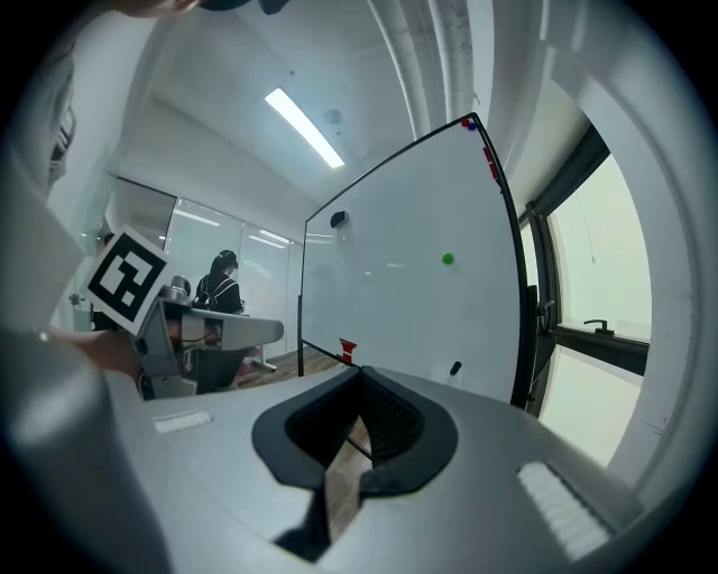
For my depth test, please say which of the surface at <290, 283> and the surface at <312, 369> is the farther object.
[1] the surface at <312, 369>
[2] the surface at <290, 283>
2
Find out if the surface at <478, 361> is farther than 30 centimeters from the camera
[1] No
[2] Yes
2
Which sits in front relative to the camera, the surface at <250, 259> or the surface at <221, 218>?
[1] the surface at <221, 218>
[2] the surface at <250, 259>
1
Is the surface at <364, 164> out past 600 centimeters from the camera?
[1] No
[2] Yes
1
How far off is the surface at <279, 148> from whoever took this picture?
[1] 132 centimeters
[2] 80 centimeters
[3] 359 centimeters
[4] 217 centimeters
4
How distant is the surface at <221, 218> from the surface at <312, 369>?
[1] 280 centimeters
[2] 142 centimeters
1
